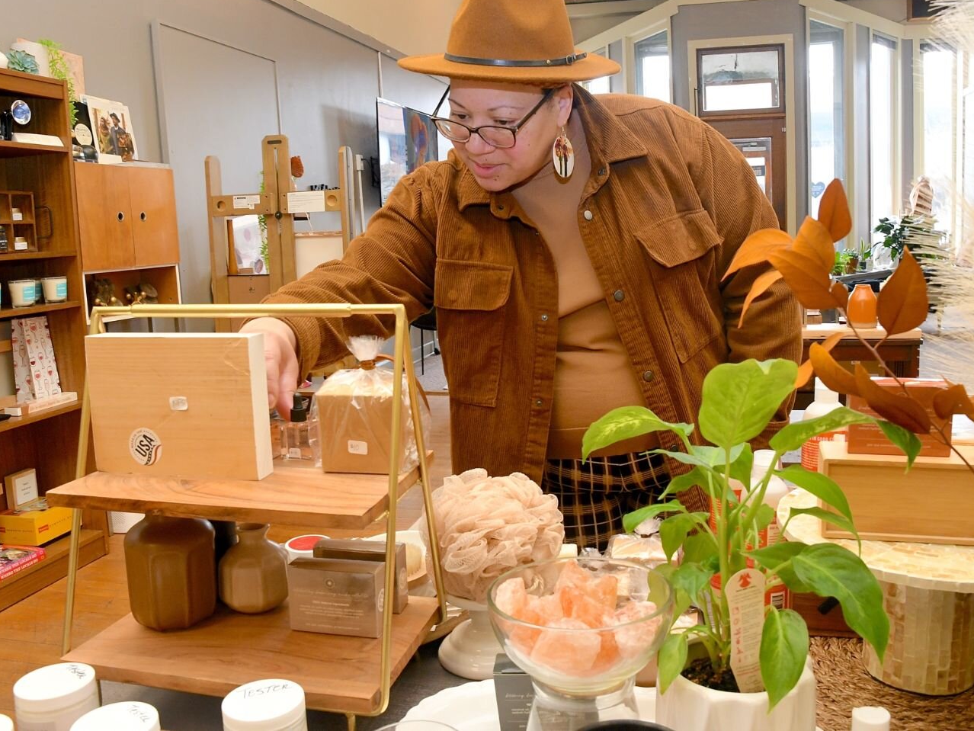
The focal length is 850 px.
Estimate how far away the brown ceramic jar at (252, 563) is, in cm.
112.2
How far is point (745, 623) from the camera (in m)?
0.638
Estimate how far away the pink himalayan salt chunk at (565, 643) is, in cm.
62.0
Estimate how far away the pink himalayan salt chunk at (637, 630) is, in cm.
61.9
